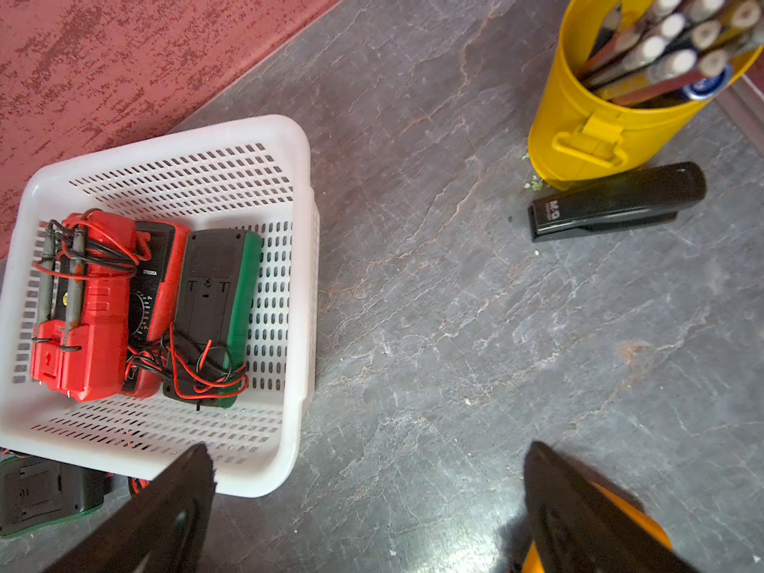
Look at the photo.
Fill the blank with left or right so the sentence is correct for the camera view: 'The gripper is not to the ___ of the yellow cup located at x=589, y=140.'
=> Right.
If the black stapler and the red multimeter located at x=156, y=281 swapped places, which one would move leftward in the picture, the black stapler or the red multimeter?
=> The black stapler.
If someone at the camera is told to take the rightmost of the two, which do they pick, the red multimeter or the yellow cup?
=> The yellow cup.
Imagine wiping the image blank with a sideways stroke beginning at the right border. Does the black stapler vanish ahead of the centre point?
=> Yes.
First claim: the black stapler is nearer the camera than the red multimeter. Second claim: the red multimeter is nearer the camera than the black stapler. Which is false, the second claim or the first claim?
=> The second claim.
